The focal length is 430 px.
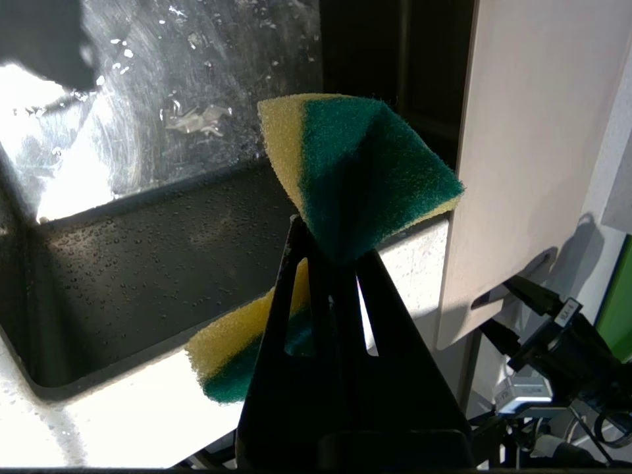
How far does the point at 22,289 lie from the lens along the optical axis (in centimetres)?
28.2

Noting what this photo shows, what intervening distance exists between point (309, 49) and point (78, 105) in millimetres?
260

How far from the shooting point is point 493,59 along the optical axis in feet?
1.142

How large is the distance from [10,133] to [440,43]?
18.07 inches

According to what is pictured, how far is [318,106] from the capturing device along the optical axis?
104mm

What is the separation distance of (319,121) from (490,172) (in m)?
0.335

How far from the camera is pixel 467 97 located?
34.6cm

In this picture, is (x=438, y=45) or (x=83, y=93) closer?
(x=83, y=93)

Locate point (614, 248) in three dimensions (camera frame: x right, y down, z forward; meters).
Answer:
(0.466, 0.018, 0.692)

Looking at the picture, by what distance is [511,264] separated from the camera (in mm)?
486

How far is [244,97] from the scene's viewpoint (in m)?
0.465

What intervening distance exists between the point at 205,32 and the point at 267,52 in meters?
0.074

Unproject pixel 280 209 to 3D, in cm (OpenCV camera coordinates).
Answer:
(-3.8, -2.8, 43.8)

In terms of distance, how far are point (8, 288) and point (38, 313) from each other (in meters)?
0.043

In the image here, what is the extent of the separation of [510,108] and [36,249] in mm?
436

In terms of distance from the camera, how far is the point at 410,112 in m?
0.566

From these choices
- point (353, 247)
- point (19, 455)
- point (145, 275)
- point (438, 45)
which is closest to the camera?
point (353, 247)

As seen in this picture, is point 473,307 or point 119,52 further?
point 473,307

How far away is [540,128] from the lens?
418mm

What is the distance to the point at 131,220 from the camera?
1.338ft

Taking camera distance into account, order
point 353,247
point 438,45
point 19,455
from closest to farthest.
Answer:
point 353,247 < point 19,455 < point 438,45

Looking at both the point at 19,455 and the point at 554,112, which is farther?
the point at 554,112

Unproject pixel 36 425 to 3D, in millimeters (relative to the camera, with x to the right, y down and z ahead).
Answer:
(-157, 106, 225)
